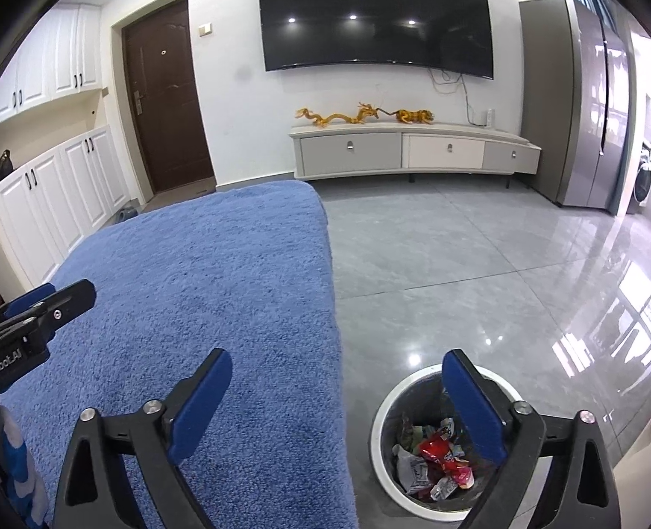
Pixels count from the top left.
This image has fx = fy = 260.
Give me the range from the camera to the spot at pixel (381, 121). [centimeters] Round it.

Approx. 146 centimeters.

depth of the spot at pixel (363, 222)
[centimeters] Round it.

Approx. 125 centimeters.

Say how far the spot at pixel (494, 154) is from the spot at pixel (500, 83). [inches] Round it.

Approx. 26 inches.

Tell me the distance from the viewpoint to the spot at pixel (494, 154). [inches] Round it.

Approx. 55 inches.

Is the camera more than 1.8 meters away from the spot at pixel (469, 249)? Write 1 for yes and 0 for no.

0

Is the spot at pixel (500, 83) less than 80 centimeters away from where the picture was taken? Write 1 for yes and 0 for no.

0

